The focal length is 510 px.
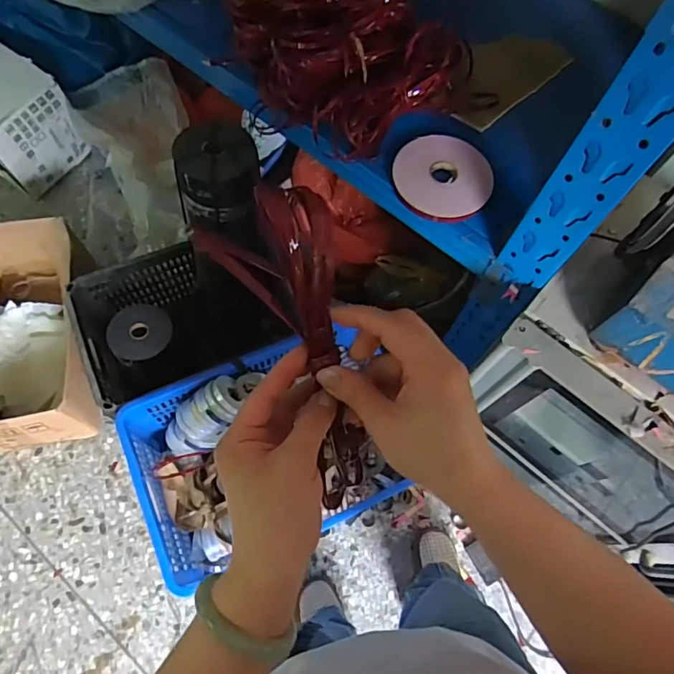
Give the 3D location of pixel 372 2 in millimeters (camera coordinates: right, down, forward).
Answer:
(53, -502, 761)

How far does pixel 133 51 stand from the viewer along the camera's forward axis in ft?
5.344

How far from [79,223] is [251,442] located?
1.572 meters

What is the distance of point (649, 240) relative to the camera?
538mm

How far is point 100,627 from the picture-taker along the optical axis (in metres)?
1.200

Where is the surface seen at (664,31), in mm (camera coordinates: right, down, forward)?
(251, -234, 388)

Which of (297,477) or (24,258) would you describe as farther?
(24,258)

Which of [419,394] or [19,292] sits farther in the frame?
[19,292]

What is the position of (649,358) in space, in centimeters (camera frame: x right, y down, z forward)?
(37.5, 2.5, 60.8)

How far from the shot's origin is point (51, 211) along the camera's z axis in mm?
1643

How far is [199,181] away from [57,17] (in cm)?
115.8

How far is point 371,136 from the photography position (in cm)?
73.3

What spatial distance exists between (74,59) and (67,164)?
1.088ft

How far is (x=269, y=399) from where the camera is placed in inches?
12.85

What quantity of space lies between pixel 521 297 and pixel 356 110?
1.150 feet

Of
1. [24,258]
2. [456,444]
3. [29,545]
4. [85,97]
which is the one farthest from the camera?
[85,97]

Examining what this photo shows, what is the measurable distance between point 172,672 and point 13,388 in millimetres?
1262

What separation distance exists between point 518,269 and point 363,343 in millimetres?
431

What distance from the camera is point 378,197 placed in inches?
30.13

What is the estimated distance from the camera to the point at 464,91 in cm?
79.9

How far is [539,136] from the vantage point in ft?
2.540

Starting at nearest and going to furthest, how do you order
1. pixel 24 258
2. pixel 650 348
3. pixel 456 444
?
1. pixel 456 444
2. pixel 650 348
3. pixel 24 258

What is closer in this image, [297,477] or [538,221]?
[297,477]
